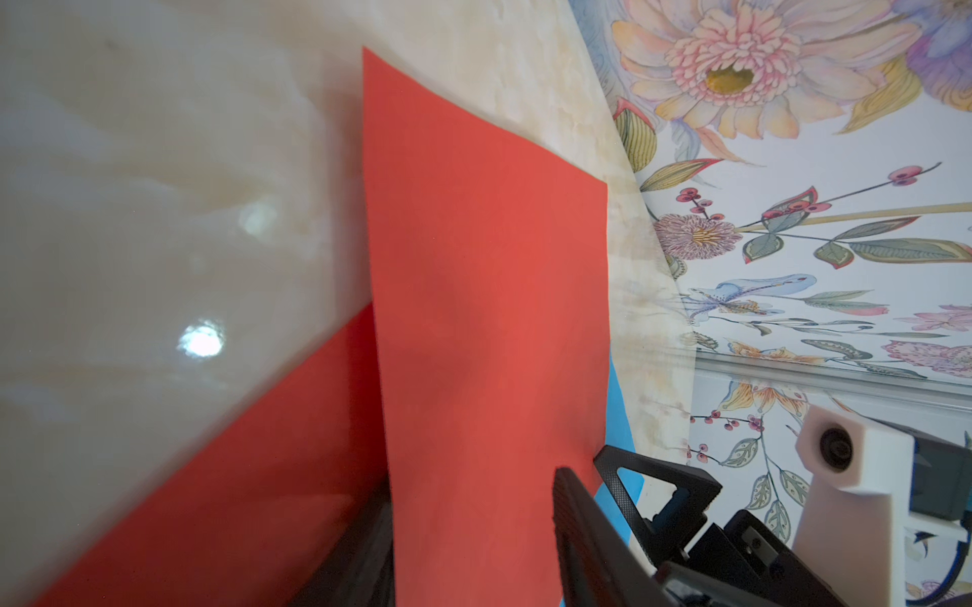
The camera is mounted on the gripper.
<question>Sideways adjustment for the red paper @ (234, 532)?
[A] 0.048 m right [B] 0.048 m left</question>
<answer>B</answer>
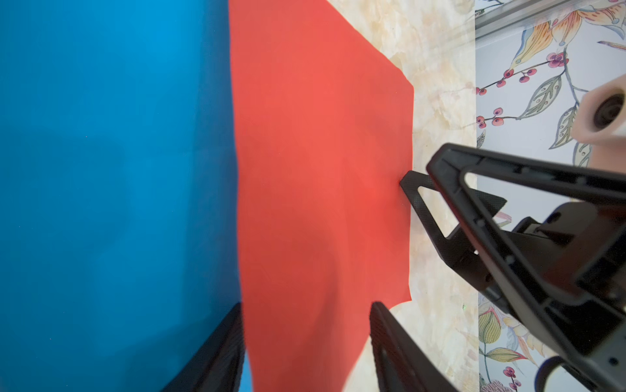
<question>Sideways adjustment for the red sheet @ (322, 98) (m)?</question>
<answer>0.007 m right</answer>
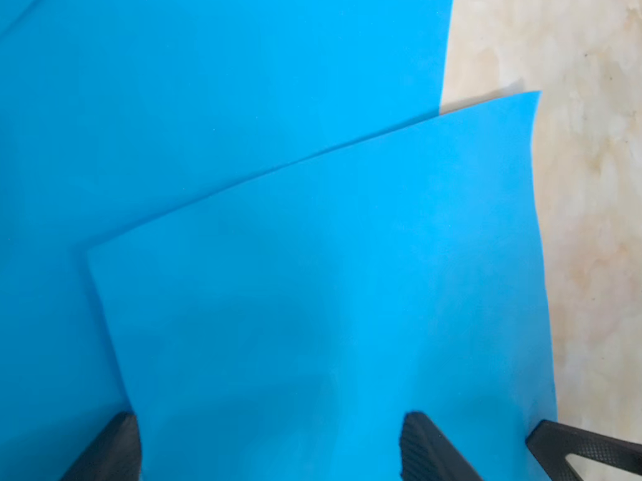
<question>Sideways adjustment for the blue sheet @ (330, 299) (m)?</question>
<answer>0.017 m right</answer>
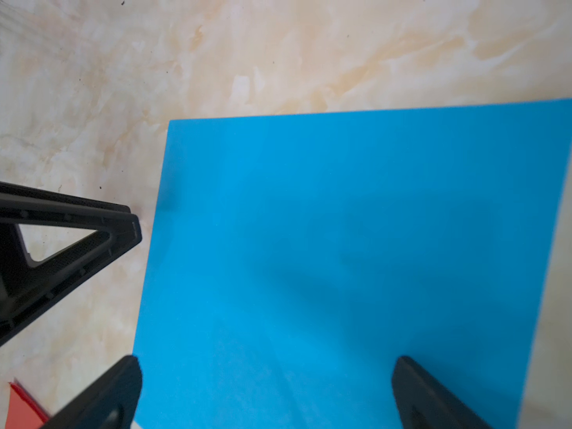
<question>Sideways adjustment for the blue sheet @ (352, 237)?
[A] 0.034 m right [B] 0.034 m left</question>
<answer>A</answer>
